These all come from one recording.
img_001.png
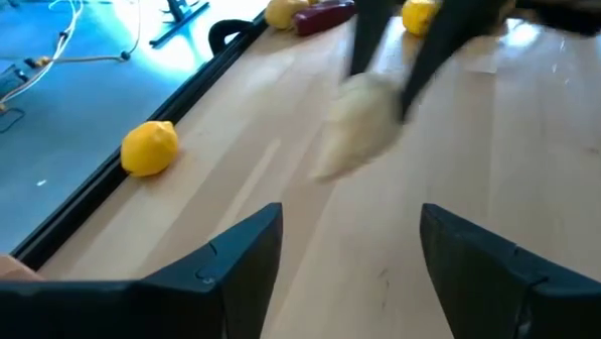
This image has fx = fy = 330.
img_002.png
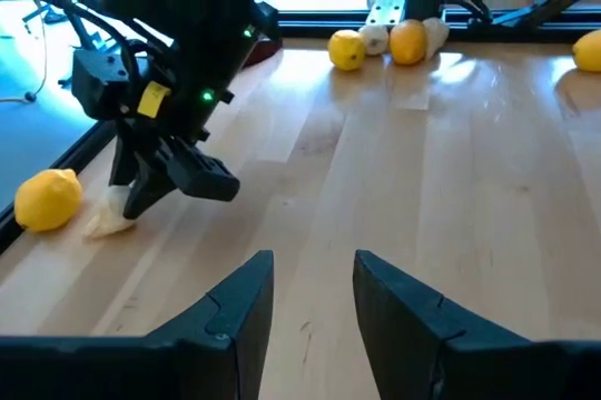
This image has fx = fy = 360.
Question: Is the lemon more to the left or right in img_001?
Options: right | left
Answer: left

